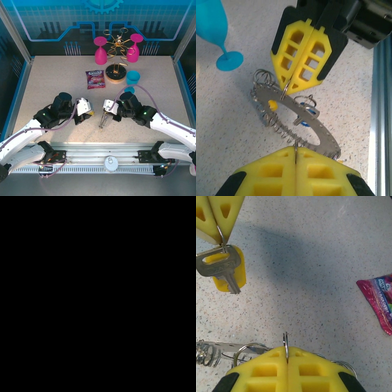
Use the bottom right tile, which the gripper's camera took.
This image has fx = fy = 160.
Q1. am i left of the yellow-headed key at pixel x=223, y=272
A1. No.

Q2. Guess how far the yellow-headed key at pixel x=223, y=272 is from the lens.
A2. 9.4 centimetres.

Q3. For pointing straight at the yellow-headed key at pixel x=223, y=272, is the needed shift up or down in the camera frame?
A3. Up.

